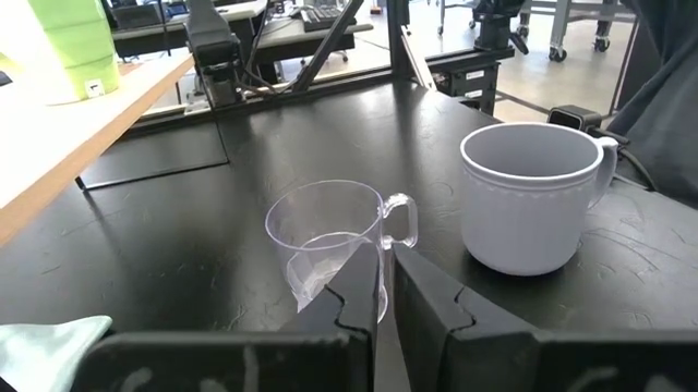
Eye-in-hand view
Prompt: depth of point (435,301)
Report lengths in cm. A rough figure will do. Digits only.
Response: 7

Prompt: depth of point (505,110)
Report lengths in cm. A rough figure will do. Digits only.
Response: 265

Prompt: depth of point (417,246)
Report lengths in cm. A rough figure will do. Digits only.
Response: 29

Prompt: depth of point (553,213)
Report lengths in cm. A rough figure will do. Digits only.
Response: 21

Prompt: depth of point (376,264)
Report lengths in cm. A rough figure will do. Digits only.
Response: 9

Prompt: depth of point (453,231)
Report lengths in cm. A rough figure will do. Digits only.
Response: 30

